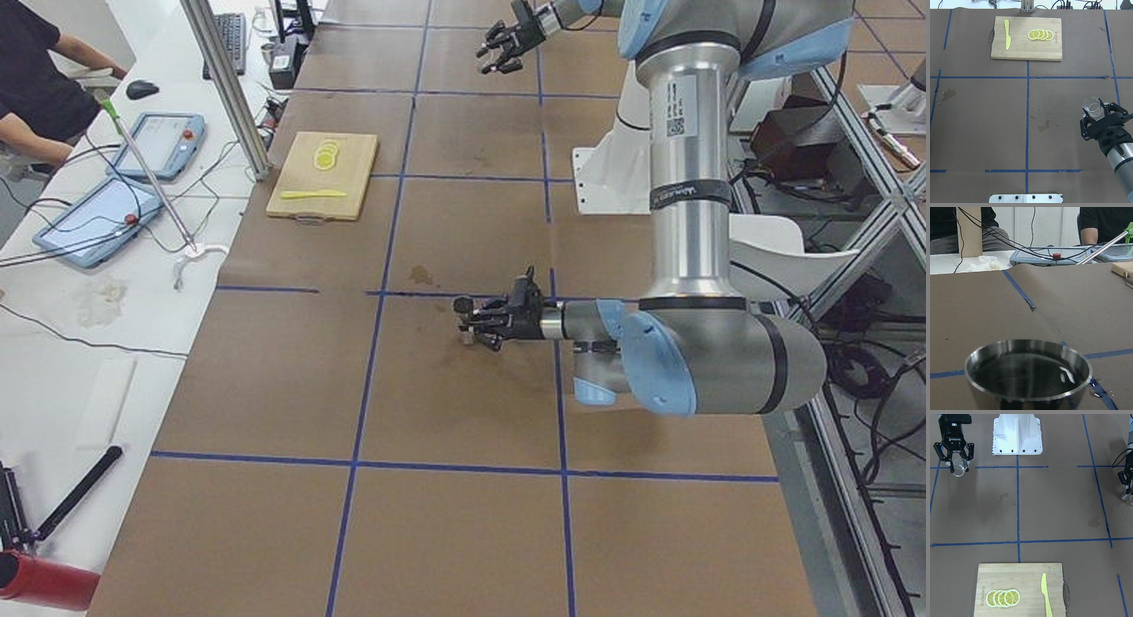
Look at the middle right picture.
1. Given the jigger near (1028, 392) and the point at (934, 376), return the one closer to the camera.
the jigger near (1028, 392)
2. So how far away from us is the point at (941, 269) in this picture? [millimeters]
1115 millimeters
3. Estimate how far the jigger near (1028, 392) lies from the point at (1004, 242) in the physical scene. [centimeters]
139.1 centimeters
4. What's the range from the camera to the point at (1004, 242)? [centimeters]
148.2 centimeters
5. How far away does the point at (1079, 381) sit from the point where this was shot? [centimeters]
13.0 centimeters
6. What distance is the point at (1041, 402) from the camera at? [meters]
0.104 meters
